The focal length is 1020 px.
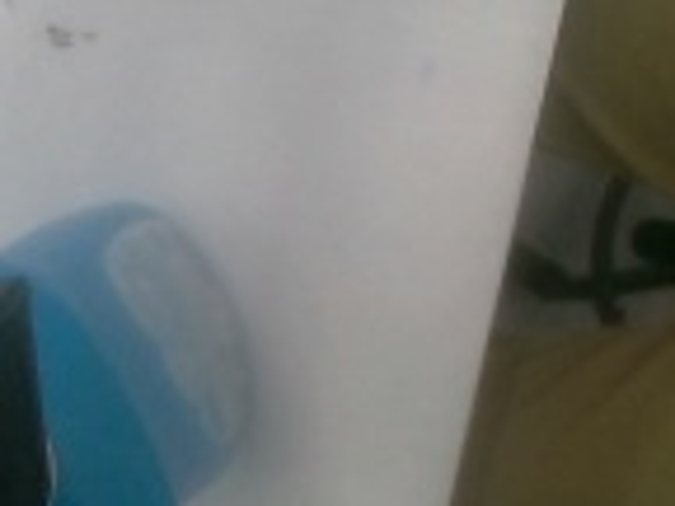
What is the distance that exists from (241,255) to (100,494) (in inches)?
6.61

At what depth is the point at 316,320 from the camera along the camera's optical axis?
0.355m

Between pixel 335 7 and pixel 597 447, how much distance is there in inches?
10.51

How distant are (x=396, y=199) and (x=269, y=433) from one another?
0.093m

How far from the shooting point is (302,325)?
0.355 m

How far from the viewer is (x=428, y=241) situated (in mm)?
352

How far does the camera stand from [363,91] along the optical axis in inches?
13.65

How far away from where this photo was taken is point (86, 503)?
7.47 inches

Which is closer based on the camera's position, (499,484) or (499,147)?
(499,147)

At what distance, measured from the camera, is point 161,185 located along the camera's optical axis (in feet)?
1.150

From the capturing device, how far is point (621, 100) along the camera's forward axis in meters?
0.502

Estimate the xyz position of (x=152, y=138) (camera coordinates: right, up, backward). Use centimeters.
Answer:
(-6.3, 3.9, -34.9)

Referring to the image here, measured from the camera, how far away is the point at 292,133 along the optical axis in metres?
0.348

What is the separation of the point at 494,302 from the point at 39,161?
16.4 cm

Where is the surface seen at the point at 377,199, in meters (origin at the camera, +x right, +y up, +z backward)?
(0.014, 0.018, -0.350)

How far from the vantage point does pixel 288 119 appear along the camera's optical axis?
0.348 metres

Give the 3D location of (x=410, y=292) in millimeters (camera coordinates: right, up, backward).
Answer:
(25, -14, -353)

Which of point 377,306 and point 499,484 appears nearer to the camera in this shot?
point 377,306

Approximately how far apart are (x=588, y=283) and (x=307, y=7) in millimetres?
574

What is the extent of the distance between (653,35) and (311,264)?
0.749ft
